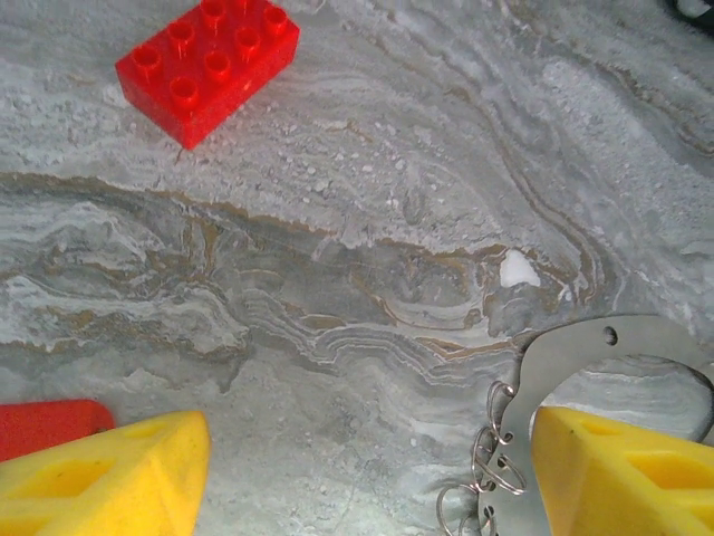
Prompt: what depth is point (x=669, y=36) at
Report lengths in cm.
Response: about 28.0cm

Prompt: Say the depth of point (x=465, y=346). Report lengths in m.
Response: about 0.182m

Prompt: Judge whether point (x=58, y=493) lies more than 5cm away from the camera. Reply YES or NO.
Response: YES

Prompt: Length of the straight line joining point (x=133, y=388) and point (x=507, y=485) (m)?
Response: about 0.144m

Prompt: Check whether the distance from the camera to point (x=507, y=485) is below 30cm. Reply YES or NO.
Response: YES

